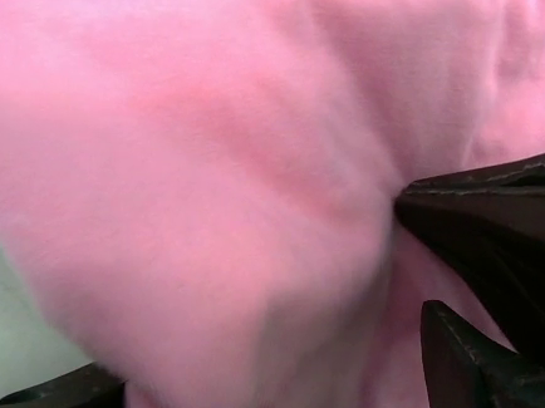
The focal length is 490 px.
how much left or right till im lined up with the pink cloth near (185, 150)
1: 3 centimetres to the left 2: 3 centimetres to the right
1

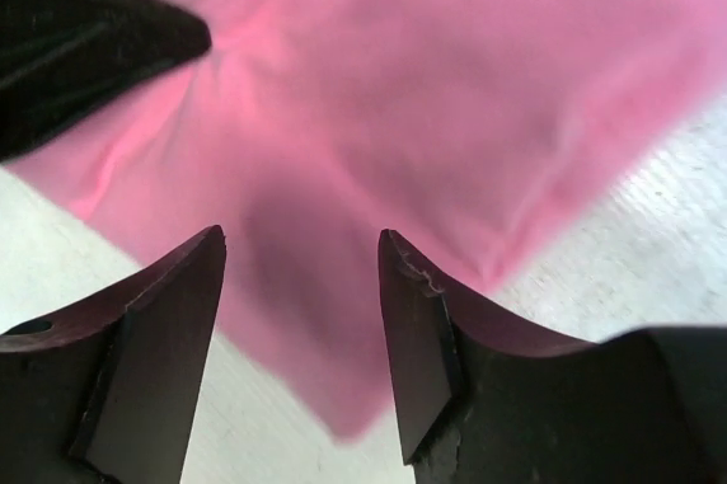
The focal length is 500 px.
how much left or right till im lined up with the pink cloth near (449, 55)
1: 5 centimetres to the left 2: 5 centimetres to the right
2

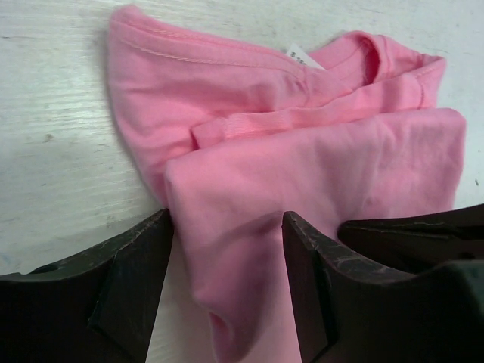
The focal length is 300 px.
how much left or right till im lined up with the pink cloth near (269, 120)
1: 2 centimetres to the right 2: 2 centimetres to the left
1

